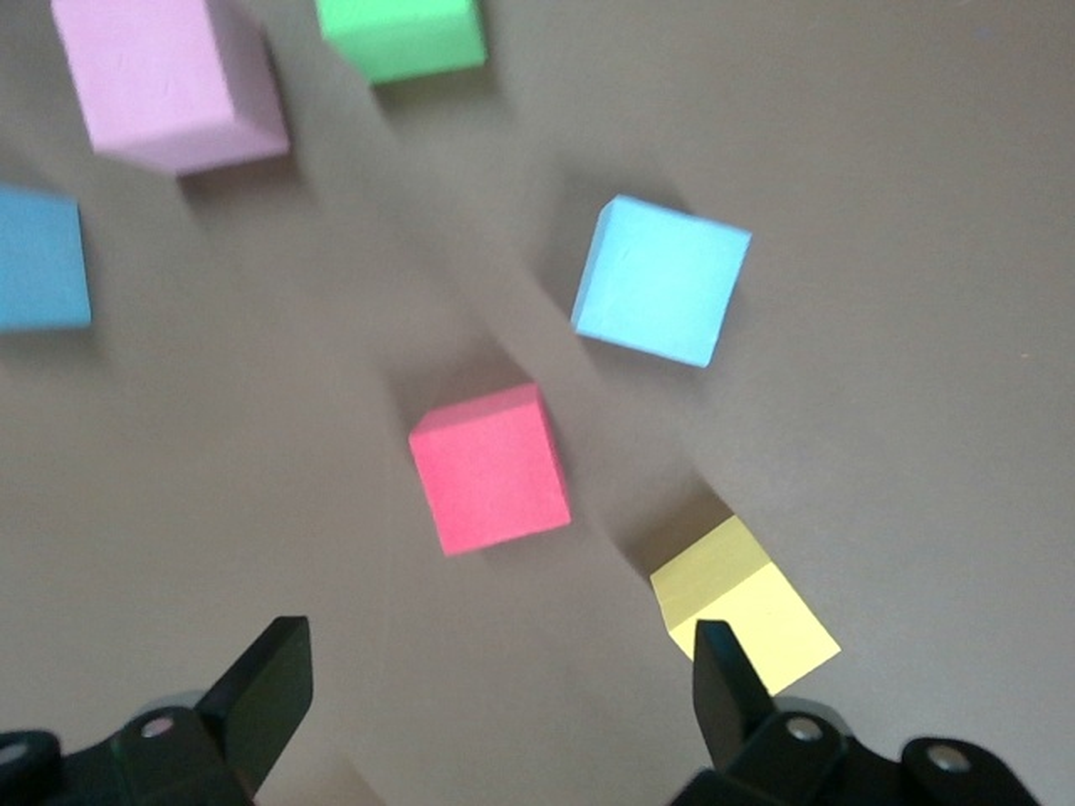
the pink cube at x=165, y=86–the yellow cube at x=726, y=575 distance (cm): 33.0
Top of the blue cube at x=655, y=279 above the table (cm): 6.1
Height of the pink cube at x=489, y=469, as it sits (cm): 6.0
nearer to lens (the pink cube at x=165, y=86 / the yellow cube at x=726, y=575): pink cube
